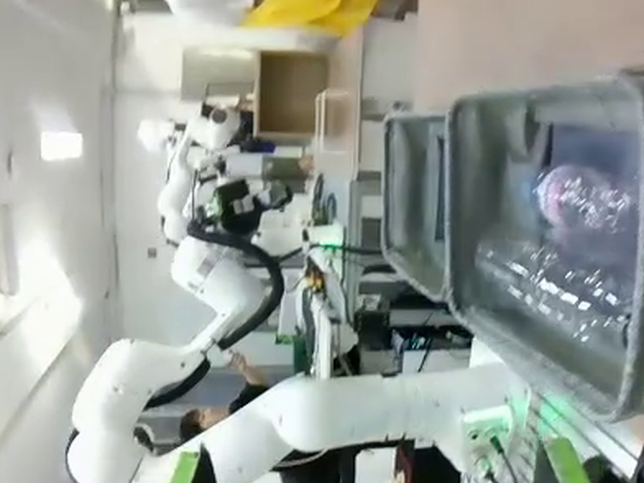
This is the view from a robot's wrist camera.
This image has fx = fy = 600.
**How far away does pixel <99, 132> sit from the point where this was shot?**
about 17.1 feet

**Which is closer to the camera if you compare pixel <639, 381> and pixel <50, 135>?**
pixel <639, 381>

**What distance separates pixel <64, 216> from the camera?**
about 13.9 feet

**Pixel <2, 327> is how far from pixel <620, 319>?**
about 11.0 feet

**Looking at this photo, what's the depth of pixel <2, 327>?**
about 9.9 feet

**Depth of pixel <611, 242> from the viewer?**
about 1.3 feet

**Give me the range from the camera to pixel <620, 319>.**
about 1.2 feet

